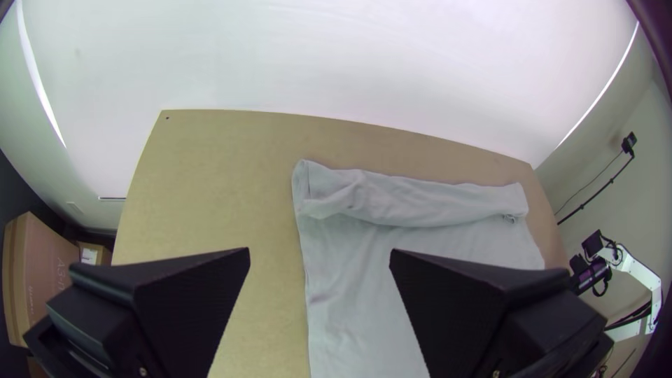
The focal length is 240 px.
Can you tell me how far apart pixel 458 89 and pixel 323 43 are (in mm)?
332

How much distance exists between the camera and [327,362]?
0.251 meters

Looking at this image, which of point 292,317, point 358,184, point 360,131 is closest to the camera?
point 292,317

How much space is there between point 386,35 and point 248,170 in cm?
33.7

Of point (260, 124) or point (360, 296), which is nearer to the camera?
point (360, 296)

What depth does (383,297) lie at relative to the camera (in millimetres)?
315

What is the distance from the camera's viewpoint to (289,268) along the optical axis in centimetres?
31.0

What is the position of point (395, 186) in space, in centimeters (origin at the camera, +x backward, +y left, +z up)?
(-43.0, -13.6, 1.0)

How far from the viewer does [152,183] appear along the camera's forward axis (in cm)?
32.1

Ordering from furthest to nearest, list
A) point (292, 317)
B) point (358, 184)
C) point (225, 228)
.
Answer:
point (358, 184), point (225, 228), point (292, 317)

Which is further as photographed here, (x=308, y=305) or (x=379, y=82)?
(x=379, y=82)

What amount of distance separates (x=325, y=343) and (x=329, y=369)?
3.8 cm

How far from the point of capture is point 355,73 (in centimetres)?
41.6

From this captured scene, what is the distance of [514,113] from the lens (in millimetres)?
526

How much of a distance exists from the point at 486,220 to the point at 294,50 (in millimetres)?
525

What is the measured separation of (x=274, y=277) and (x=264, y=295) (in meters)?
0.027

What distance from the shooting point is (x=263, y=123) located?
0.439 meters

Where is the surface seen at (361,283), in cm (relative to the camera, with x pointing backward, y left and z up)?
(-32.0, -5.7, -12.9)

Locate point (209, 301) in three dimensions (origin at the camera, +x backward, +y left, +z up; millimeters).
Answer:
(-68, 37, -36)

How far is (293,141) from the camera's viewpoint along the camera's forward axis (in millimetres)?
433

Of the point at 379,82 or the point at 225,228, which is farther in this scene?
the point at 379,82

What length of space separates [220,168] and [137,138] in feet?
0.945

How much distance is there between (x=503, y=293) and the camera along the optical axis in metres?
0.040
